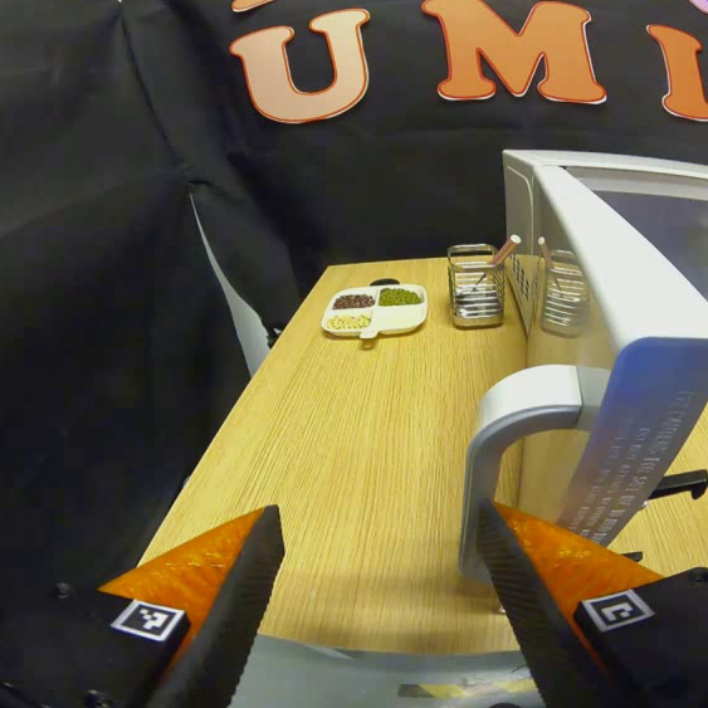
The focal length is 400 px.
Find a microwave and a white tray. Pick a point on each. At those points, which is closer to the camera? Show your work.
Microwave: at (631, 338), depth ≈ 7.4 cm
White tray: at (396, 320), depth ≈ 60.8 cm
Depths: 7.4 < 60.8
Closer: microwave
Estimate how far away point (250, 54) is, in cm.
64.8
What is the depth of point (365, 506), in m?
0.327
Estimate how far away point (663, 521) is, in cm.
24.3
